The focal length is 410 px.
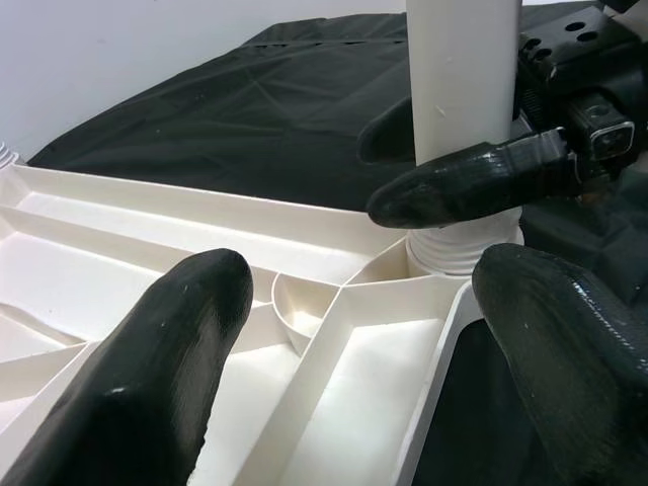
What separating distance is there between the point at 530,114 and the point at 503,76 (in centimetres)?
2.3

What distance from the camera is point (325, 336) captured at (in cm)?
18.6

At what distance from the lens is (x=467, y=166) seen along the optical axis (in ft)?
0.480

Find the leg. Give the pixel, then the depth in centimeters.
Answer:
(461,71), 14.3 centimeters

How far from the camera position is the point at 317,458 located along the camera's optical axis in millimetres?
164

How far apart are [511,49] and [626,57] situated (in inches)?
1.54

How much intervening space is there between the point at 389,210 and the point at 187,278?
3.97 inches

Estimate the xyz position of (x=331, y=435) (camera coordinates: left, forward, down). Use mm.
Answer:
(0, 170, 82)

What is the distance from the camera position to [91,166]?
460mm

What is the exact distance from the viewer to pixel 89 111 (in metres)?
0.493

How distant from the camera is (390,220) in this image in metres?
0.165

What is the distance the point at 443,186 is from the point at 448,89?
1.38 inches

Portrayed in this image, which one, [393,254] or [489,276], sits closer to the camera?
[489,276]

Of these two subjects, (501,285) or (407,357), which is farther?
(407,357)

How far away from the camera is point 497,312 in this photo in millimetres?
90

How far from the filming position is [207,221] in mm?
306

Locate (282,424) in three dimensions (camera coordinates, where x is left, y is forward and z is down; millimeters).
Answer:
(19, 165, 75)

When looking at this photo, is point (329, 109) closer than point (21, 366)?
No
